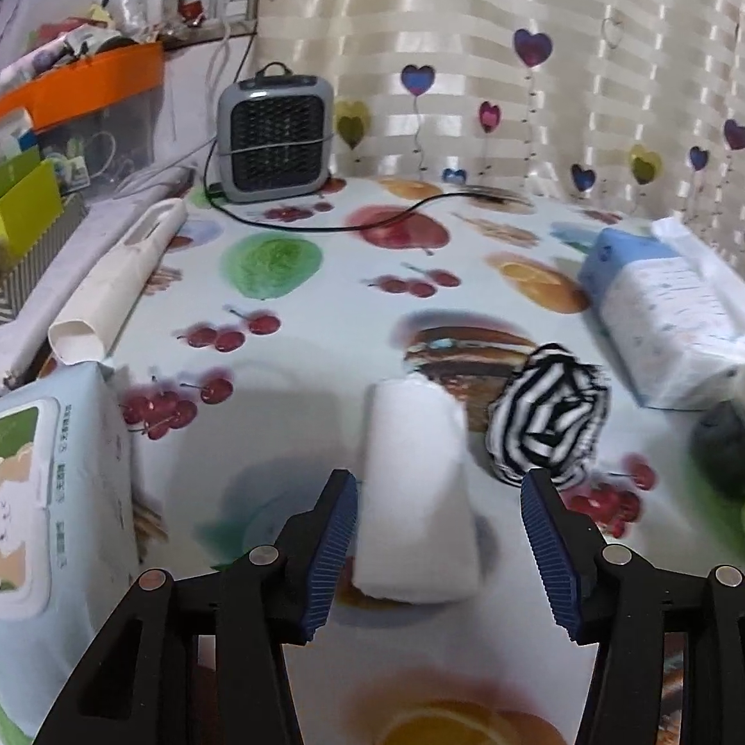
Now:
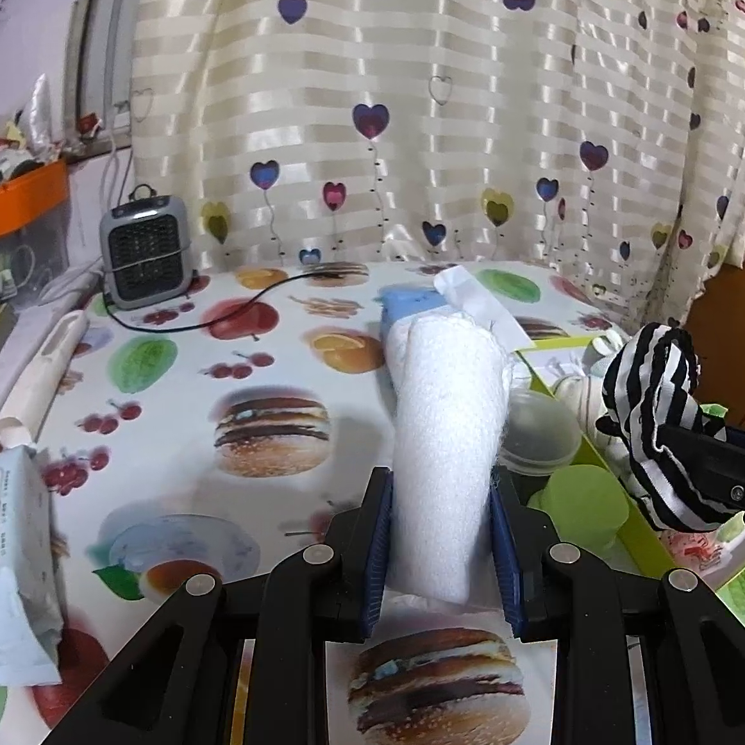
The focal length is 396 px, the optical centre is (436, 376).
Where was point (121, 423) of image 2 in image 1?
[249, 338]
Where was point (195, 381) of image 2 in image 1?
[359, 293]
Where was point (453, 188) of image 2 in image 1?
[607, 136]
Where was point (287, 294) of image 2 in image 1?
[449, 210]
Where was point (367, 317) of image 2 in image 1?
[551, 252]
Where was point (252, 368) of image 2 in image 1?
[435, 287]
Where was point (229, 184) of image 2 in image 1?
[372, 84]
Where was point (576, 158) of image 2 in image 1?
[720, 134]
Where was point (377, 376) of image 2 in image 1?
[585, 319]
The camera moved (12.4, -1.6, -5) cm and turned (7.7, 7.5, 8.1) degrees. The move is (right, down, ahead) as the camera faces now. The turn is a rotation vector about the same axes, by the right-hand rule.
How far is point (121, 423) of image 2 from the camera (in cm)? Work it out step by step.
Match in image 1: (249, 338)
Lens distortion: too large to triangulate
Depth by eye ≈ 25.4 cm
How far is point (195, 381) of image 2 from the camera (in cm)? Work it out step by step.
Match in image 1: (359, 293)
Lens distortion: too large to triangulate
Depth by eye ≈ 31.2 cm
